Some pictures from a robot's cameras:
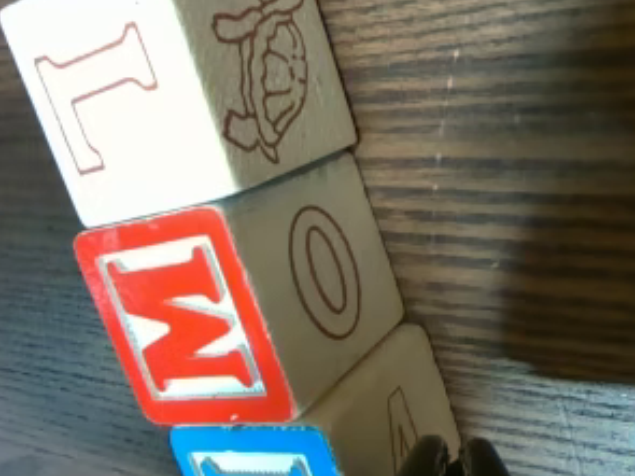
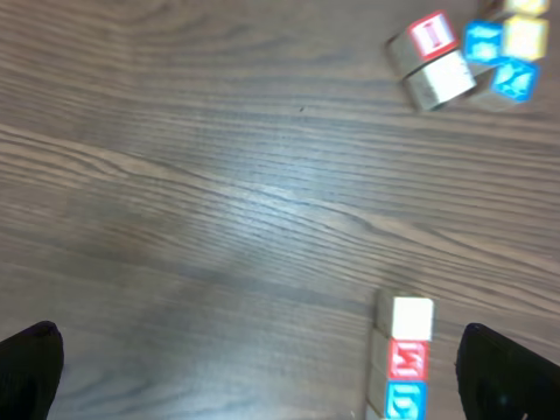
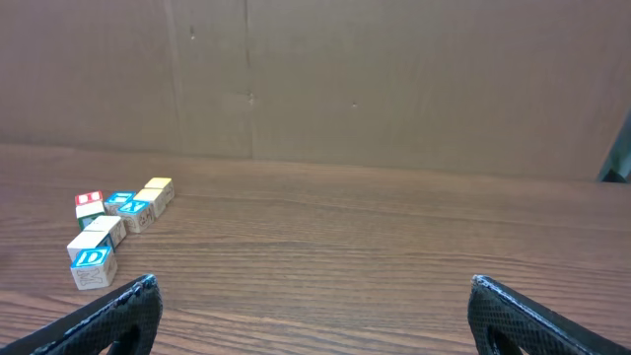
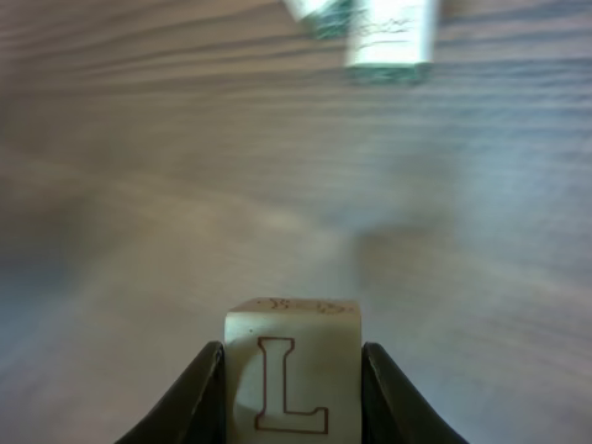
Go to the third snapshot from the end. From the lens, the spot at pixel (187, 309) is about 28 cm away.
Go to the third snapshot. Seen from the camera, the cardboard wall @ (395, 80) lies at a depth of 56 cm.
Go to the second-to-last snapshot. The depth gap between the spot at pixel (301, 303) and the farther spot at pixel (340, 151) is 30 cm.
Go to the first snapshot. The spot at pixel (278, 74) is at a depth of 9 cm.
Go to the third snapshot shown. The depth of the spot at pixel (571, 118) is 56 cm.
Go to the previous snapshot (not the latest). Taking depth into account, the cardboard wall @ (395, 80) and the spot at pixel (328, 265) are 35 cm apart.
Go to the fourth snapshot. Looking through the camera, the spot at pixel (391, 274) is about 19 cm away.
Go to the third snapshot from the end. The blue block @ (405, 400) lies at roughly 28 cm from the camera.
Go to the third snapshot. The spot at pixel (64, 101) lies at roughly 64 cm from the camera.
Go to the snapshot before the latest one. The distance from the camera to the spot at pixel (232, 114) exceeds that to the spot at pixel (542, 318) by 55 cm.
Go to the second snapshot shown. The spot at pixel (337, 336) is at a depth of 31 cm.
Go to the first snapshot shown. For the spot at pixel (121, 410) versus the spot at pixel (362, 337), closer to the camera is the spot at pixel (362, 337).
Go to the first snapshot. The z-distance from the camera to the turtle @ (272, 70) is 9 cm.
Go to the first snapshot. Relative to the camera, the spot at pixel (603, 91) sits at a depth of 8 cm.
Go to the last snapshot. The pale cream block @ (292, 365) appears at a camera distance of 8 cm.
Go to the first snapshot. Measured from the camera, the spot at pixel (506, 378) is 11 cm away.
